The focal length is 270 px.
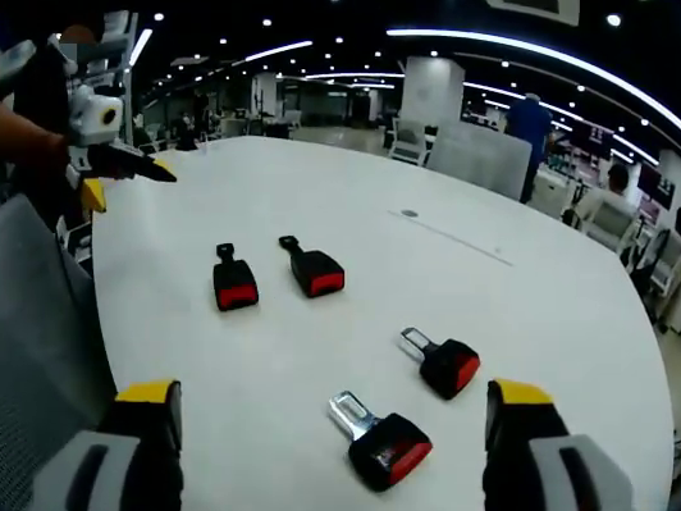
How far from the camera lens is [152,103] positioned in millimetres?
4733

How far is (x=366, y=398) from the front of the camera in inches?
8.19

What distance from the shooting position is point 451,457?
158 millimetres

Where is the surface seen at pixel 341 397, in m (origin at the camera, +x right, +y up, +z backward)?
(0.002, -0.116, -0.200)

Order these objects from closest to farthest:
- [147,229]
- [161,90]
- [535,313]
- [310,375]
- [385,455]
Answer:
[385,455] < [310,375] < [535,313] < [147,229] < [161,90]

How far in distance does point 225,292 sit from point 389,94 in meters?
6.642

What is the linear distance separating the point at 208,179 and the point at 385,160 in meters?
0.768

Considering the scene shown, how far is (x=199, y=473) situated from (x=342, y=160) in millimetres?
1076

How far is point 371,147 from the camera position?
4905mm

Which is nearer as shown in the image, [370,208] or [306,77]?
[370,208]

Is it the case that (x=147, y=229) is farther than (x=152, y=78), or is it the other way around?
(x=152, y=78)

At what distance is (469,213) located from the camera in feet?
2.166

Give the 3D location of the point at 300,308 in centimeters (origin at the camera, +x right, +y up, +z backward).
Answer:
(-4.5, -5.9, -30.0)

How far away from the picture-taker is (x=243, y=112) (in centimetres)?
532.9

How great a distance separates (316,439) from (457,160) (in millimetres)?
1182

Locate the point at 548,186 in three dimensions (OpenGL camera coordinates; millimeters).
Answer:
(2211, 749, -2177)

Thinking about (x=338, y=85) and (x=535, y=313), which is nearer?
(x=535, y=313)

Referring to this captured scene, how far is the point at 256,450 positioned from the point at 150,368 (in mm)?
133

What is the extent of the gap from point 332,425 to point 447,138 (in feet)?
4.013

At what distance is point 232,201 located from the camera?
57.6 cm

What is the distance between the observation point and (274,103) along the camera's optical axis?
5.757 m

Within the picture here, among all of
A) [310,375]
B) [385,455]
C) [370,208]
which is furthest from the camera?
[370,208]

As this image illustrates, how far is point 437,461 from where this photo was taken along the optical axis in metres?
0.156
